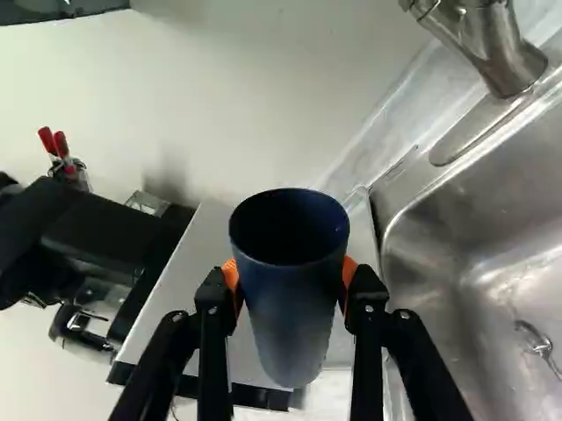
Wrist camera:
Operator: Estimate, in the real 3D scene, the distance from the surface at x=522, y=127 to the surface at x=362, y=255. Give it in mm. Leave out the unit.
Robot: 274
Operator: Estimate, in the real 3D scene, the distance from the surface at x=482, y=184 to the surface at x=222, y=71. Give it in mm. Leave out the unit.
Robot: 452
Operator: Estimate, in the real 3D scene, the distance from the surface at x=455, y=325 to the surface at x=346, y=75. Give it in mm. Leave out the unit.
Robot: 441
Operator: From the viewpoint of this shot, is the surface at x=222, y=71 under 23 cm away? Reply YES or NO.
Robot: NO
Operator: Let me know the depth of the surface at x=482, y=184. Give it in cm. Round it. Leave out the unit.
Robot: 29
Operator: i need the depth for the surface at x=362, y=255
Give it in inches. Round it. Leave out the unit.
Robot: 16
